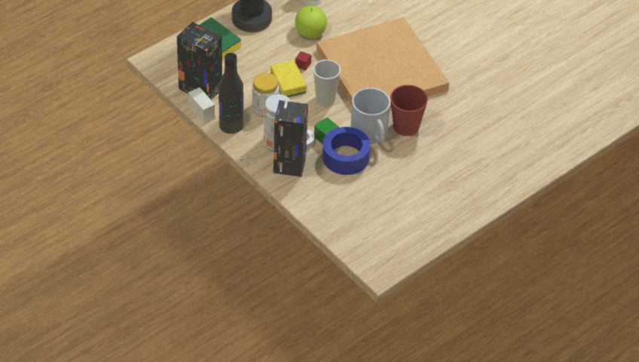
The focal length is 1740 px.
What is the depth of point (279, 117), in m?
4.034
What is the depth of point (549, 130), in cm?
429.1
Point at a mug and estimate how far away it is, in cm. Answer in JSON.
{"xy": [371, 113], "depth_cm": 428.8}
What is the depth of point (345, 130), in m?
4.201
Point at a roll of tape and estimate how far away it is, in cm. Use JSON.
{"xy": [346, 161], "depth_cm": 413.5}
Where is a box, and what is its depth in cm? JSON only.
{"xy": [199, 59], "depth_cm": 421.5}
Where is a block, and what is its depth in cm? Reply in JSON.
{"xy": [303, 60], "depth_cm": 438.1}
